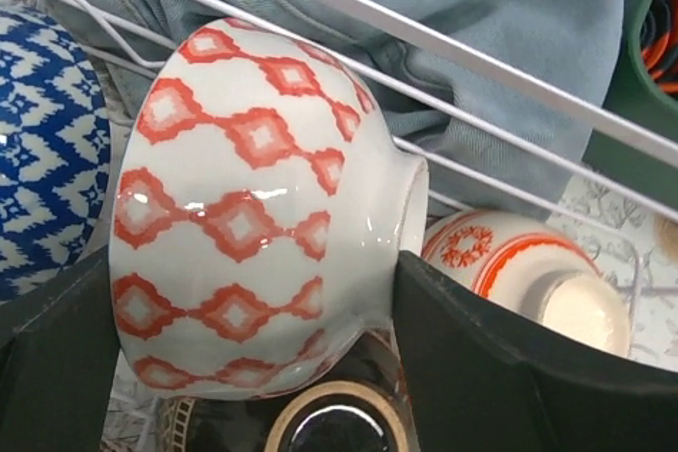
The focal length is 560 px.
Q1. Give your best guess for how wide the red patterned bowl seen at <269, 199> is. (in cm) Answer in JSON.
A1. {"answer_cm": 6.9}

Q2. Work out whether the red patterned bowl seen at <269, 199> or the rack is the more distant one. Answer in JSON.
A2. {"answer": "rack"}

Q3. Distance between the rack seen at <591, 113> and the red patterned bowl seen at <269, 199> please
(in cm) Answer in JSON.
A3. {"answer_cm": 14.1}

